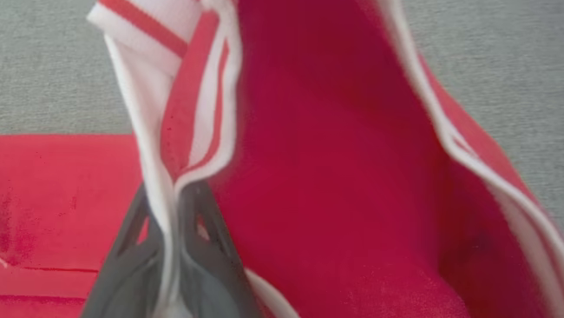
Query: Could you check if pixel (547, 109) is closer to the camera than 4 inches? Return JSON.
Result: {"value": false}
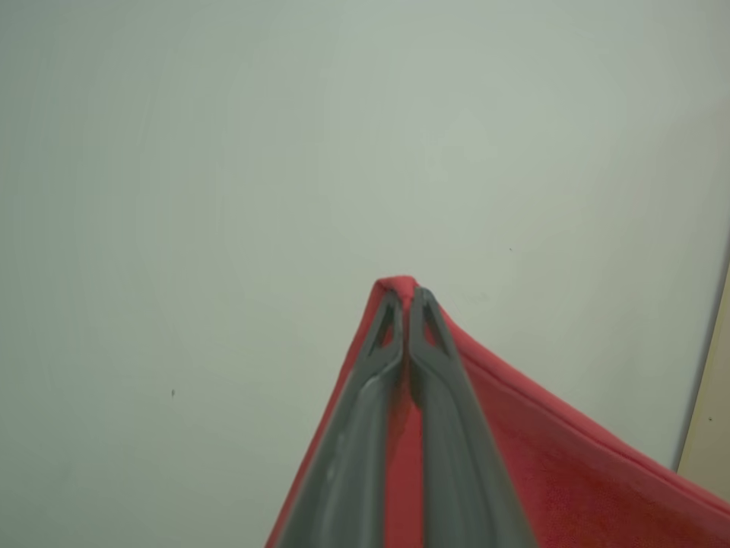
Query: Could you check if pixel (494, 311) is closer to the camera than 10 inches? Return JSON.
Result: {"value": false}
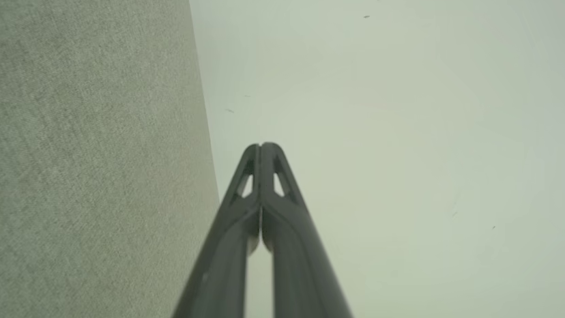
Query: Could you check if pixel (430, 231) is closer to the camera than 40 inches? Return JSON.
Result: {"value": true}
